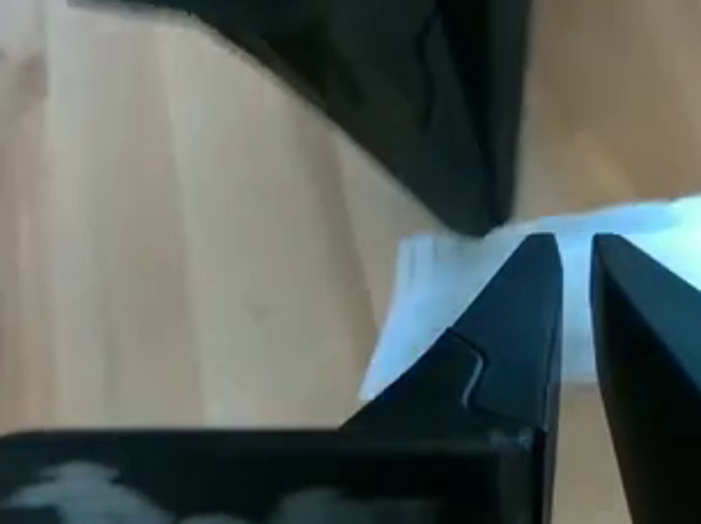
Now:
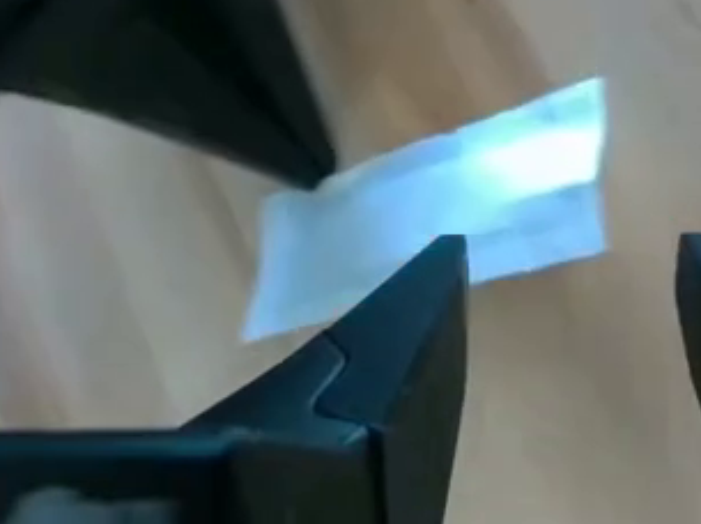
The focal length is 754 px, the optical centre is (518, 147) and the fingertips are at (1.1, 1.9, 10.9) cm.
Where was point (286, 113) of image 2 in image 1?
[494, 145]
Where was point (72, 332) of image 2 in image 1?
[100, 331]
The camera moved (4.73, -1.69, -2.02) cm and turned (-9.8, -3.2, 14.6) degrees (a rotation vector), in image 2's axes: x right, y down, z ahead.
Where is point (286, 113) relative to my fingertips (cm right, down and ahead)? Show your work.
Same point in image 1: (494, 145)
Lens distortion: small
With the camera's turn undone = (494, 145) rotated by (9.8, 3.2, -14.6) degrees = (519, 17)
Disparity in x = 519 - 286 = 233 px
Pixels from centre = 519 - 518 = 1 px
Depth = (focal length · move right - pixels from centre · move ahead) / disparity = (754 · 4.73 - 1 · (-2.02)) / 233 = (3566.42 - (-2.02)) / 233 = 3568.44 / 233 = 15.3 cm
Right of the camera = (x - centre x) · depth / focal length = (286 - 518) · 15.3 / 754 = -4.7 cm
Down from the camera = (y - centre y) · depth / focal length = (113 - 147) · 15.3 / 754 = -0.7 cm
From the fingertips = (right, down, depth) - fingertips = (-4.7, -0.7, 15.3) - (1.1, 1.9, 10.9) = (-5.8, -2.6, 4.4) cm
Between the fingers? no
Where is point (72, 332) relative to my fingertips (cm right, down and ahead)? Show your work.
Same point in image 1: (100, 331)
Lens distortion: small
With the camera's turn undone = (100, 331) rotated by (9.8, 3.2, -14.6) degrees = (207, 284)
Disparity in x = 207 - 72 = 135 px
Pixels from centre = 207 - 518 = -311 px
Depth = (focal length · move right - pixels from centre · move ahead) / disparity = (754 · 4.73 - (-311) · (-2.02)) / 135 = (3566.42 - 628.22) / 135 = 2938.2 / 135 = 21.8 cm
Right of the camera ≈ -13.1 cm
Down from the camera ≈ 5.4 cm
From the fingertips = (right, down, depth) - fingertips = (-13.1, 5.4, 21.8) - (1.1, 1.9, 10.9) = (-14.2, 3.5, 10.9) cm
Between the fingers? no
